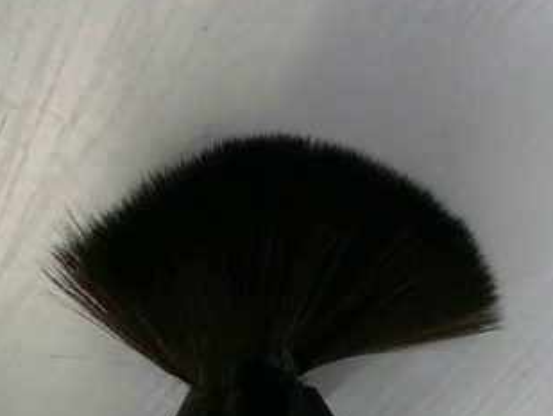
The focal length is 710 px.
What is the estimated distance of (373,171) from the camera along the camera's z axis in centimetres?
12.6

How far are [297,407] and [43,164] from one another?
0.06m

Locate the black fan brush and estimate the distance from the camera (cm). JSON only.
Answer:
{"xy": [278, 253], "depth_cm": 12.4}

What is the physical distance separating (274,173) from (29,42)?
0.05 metres

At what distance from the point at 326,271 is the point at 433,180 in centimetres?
2.5

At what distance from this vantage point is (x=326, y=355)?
0.13 meters

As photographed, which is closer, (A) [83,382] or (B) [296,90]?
(B) [296,90]

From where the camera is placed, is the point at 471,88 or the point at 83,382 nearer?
the point at 471,88

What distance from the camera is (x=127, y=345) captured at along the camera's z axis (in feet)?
0.47

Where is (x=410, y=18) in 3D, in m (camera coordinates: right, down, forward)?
(0.021, -0.030, 0.118)

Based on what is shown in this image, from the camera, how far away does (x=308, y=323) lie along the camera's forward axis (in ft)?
0.41

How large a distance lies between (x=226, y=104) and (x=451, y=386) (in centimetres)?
7.4

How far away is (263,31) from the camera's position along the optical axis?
0.390 ft

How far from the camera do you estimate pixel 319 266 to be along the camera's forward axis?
0.12 metres

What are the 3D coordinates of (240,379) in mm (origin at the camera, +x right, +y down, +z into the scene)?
(-7, 31, 126)

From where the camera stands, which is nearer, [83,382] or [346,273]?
[346,273]

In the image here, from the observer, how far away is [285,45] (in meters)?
0.12

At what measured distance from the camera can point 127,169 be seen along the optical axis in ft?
0.42
